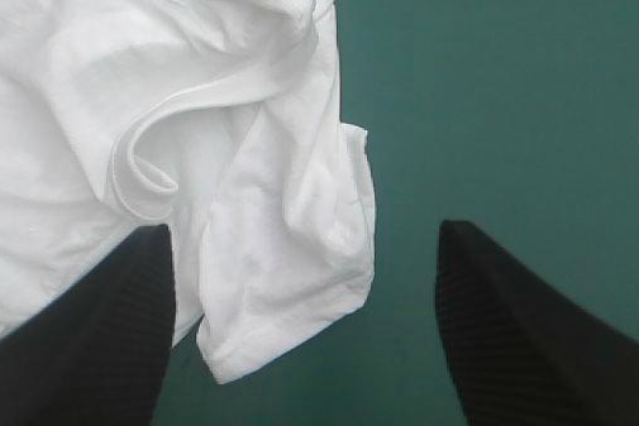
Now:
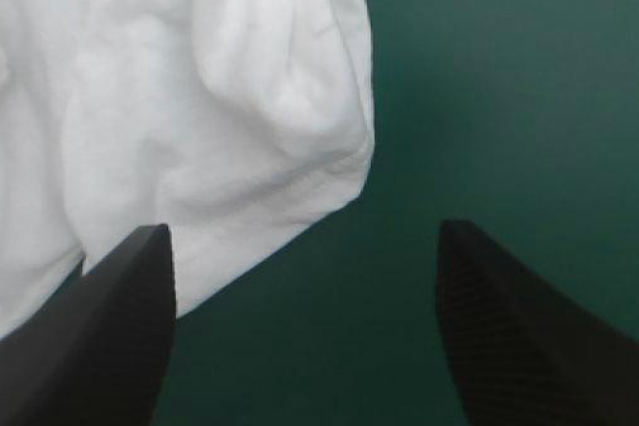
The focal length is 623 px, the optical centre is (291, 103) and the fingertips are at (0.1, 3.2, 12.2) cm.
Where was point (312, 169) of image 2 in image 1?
[339, 282]
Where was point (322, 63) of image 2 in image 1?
[351, 219]
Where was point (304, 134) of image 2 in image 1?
[341, 256]
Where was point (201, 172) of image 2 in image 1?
[275, 278]
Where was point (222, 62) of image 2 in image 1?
[298, 213]
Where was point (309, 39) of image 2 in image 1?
[345, 206]
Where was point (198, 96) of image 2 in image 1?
[276, 234]
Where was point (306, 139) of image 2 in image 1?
[342, 259]
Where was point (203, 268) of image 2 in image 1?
[265, 344]
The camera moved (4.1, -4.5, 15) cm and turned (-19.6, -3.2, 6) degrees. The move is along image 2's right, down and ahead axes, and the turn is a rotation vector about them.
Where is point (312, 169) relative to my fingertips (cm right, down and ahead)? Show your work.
Match in image 1: (339, 282)
Lens distortion: small
Without the rotation = (339, 282) rotated by (19.6, 3.2, -6) degrees = (379, 57)
Disparity in y = 57 − 169 = -112 px
Pixels from centre = 57 − 103 = -46 px
Depth = (focal length × move down − pixels from centre × move ahead) / disparity = (623 × (-4.5) − (-46) × 15) / (-112) = (-2803.5 − (-690)) / (-112) = -2113.5 / (-112) = 18.9 cm
Right of the camera = (x − centre x) × depth / focal length = (312 − 291) × 18.9 / 623 = 0.6 cm
Down from the camera = (y − centre y) × depth / focal length = (169 − 103) × 18.9 / 623 = 2.0 cm
Offset = (right, down, depth) − fingertips = (0.6, 2.0, 18.9) − (0.1, 3.2, 12.2) = (0.5, -1.2, 6.7) cm
Between the fingers? no
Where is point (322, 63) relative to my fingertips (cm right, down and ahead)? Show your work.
Match in image 1: (351, 219)
Lens distortion: small
Without the rotation = (351, 219) rotated by (19.6, 3.2, -6) degrees = (387, -5)
Disparity in y = -5 − 63 = -68 px
Pixels from centre = -5 − 103 = -108 px
Depth = (focal length × move down − pixels from centre × move ahead) / disparity = (623 × (-4.5) − (-108) × 15) / (-68) = (-2803.5 − (-1620)) / (-68) = -1183.5 / (-68) = 17.4 cm
Right of the camera = (x − centre x) × depth / focal length = (322 − 291) × 17.4 / 623 = 0.9 cm
Down from the camera = (y − centre y) × depth / focal length = (63 − 103) × 17.4 / 623 = -1.1 cm
Offset = (right, down, depth) − fingertips = (0.9, -1.1, 17.4) − (0.1, 3.2, 12.2) = (0.8, -4.3, 5.2) cm
Between the fingers? no
